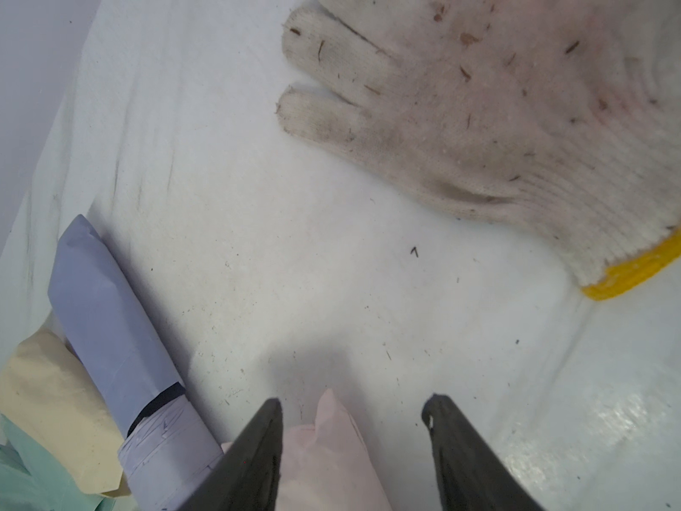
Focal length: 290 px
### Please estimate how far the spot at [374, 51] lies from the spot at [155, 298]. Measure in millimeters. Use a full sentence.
The Euclidean distance from the spot at [374, 51] to the spot at [155, 298] measures 245 millimetres.

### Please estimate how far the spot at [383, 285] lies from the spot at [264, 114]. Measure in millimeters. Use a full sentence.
The Euclidean distance from the spot at [383, 285] to the spot at [264, 114] measures 132 millimetres.

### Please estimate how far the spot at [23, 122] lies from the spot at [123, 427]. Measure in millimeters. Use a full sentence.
The Euclidean distance from the spot at [23, 122] to the spot at [123, 427] measures 324 millimetres.

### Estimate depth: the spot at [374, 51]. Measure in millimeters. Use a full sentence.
The spot at [374, 51] lies at roughly 152 millimetres from the camera.

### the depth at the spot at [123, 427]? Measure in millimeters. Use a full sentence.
The estimated depth of the spot at [123, 427] from the camera is 215 millimetres.

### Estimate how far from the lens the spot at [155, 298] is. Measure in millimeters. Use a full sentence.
The estimated depth of the spot at [155, 298] from the camera is 254 millimetres.

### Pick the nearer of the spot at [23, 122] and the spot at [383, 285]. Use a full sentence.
In this photo, of the spot at [23, 122] and the spot at [383, 285], the one closer to the camera is the spot at [383, 285].

